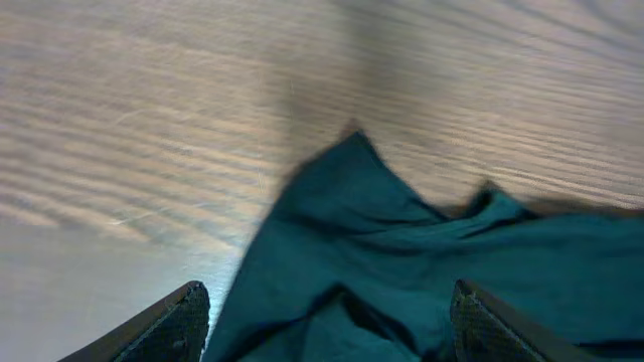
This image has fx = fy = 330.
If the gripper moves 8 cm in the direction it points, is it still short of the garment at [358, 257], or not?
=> Yes
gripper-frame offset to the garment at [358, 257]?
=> 2.5 cm to the right; 7.7 cm down; 11.2 cm forward
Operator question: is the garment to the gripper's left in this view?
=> No
